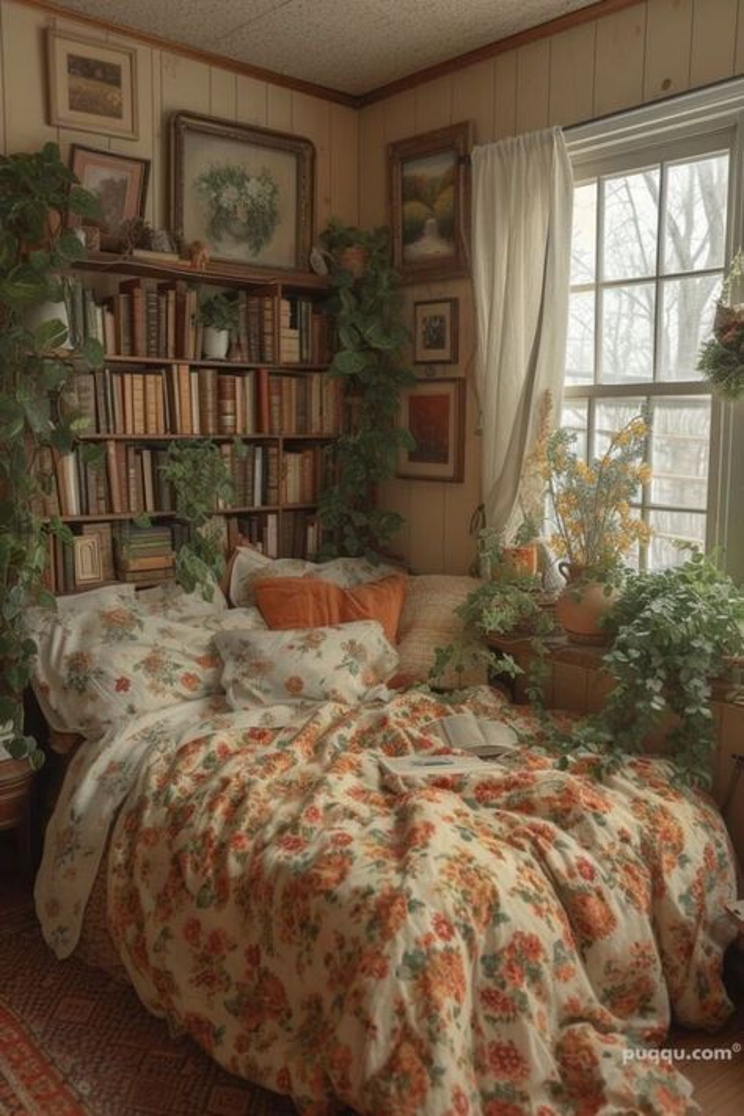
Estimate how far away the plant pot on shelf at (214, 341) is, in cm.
362.3
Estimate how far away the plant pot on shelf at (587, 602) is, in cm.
301.4
